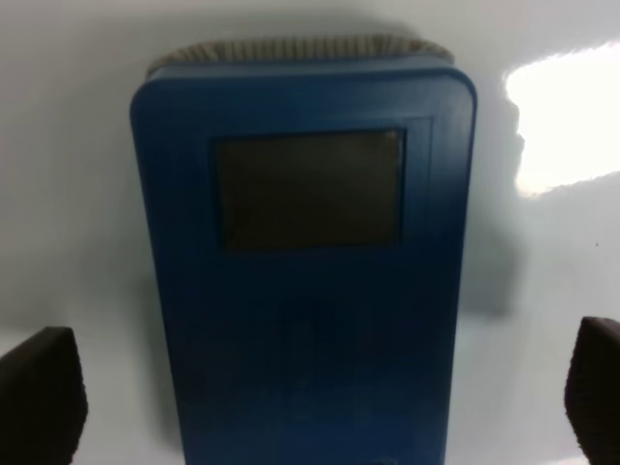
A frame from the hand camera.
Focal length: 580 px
camera depth of pixel [548, 77]	12.4 cm.
pixel [590, 39] to pixel [454, 435] dist	10.6 cm.
pixel [72, 269]–pixel [286, 446] distance	6.5 cm.
depth of pixel [454, 435]	16.3 cm.
pixel [590, 39] depth value	12.1 cm.
pixel [315, 82] distance from viewpoint	9.4 cm.
lens-to-pixel [72, 269] distance	14.1 cm.
pixel [58, 16] observed depth	11.7 cm.
